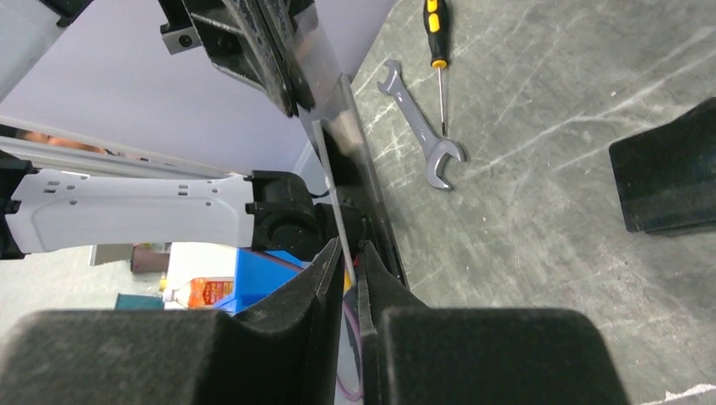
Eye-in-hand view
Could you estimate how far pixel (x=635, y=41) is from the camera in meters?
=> 0.221 m
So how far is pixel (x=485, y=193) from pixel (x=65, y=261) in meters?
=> 3.248 m
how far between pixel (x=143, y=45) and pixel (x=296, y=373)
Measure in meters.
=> 0.622 m
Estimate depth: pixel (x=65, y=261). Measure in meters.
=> 2.604 m
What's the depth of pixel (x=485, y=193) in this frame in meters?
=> 0.308 m
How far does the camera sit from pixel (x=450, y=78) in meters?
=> 0.373 m
